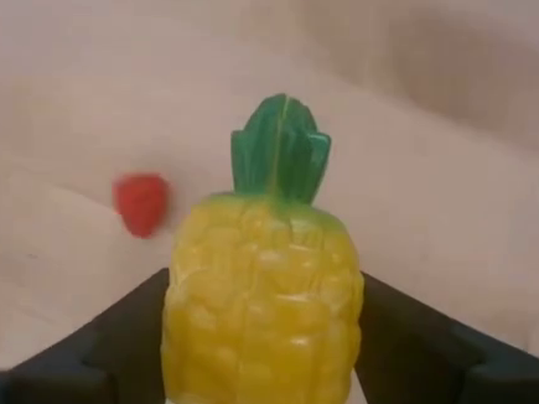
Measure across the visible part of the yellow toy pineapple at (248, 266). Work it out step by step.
Real size ~ 4.2 cm
Edge pixels: (172, 261), (360, 275)
Apparent size = sqrt((360 - 172)**2 + (275 - 261)**2) = 189 px
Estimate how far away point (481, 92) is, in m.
0.17
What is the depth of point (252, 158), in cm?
9.9
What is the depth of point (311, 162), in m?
0.10
